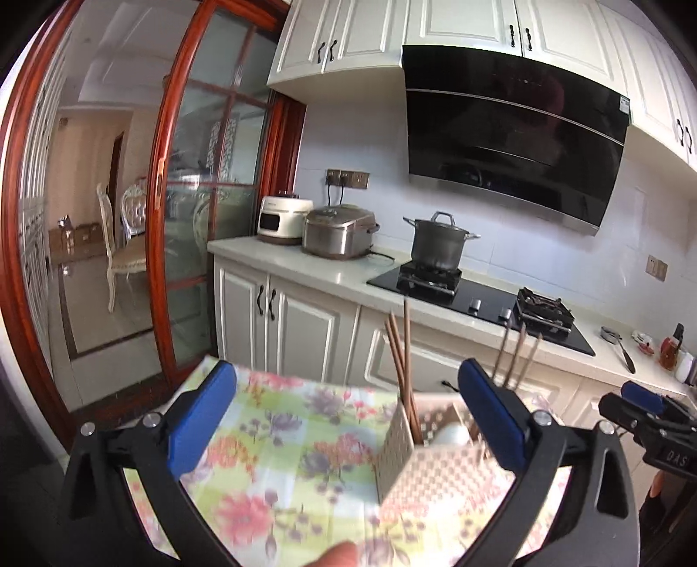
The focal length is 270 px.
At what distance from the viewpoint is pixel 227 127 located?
1123 millimetres

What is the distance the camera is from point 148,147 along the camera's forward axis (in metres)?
3.077

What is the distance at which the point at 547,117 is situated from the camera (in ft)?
2.009

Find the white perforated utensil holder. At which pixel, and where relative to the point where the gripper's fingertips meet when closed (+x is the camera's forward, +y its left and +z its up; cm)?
(417,473), offset (9.8, -7.5, -16.2)

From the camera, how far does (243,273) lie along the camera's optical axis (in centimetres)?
105.3

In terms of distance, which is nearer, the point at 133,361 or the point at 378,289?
the point at 378,289

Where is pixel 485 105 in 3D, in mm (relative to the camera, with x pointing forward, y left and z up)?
(723, -507, 669)

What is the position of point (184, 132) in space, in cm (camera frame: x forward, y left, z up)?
(92.3, 75.8, 71.7)

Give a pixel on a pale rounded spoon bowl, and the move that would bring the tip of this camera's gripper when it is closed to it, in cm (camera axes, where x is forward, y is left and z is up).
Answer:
(451, 434), offset (10.9, -11.0, -12.1)

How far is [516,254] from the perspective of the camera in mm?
1045

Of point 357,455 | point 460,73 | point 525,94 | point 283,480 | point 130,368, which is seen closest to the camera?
point 283,480

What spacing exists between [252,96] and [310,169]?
583 millimetres

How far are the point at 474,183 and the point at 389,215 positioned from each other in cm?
46.5

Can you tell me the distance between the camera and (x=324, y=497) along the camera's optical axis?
270 mm

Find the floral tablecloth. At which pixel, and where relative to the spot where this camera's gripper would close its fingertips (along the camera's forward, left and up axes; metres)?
(279, 441), offset (0.220, 0.103, -0.198)

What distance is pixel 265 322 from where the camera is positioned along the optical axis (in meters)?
1.055

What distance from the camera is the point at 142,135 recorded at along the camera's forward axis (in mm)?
2886

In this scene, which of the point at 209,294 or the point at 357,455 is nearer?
the point at 357,455

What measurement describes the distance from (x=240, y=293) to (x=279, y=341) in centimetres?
27.0

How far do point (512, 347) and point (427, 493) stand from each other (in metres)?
0.496
